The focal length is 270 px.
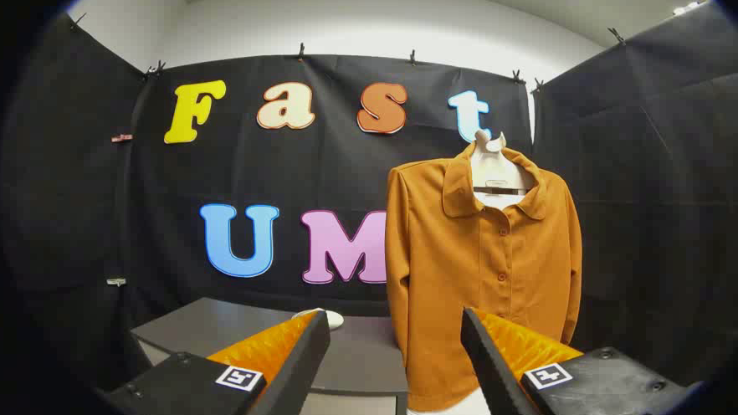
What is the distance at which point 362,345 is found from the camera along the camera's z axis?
1.542ft

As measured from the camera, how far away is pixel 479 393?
398 millimetres

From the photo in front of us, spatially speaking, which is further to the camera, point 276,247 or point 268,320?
point 276,247

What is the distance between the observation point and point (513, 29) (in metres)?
1.19

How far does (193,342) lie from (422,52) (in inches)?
58.14

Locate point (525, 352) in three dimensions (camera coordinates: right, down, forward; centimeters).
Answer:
(6.0, 6.8, 8.2)

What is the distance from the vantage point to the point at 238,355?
0.291 ft

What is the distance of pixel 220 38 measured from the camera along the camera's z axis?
0.97 metres

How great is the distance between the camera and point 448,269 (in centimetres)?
46.2

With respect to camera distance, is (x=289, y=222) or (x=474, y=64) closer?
(x=289, y=222)

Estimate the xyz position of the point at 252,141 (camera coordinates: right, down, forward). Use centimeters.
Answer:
(-45.5, -28.2, 96.2)

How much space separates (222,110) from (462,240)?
1.03m

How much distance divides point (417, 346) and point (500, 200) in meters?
0.36

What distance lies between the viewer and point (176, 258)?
883 mm

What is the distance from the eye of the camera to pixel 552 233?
47.1 cm

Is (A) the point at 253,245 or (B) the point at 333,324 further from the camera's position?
(A) the point at 253,245

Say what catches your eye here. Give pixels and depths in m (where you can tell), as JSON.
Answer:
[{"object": "black cloth wall", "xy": [660, 203]}, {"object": "shirt", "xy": [479, 286], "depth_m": 0.459}, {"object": "pale hanger", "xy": [496, 169]}, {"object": "grey tabletop", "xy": [358, 354], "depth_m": 0.433}]

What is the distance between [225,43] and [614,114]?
1.74m
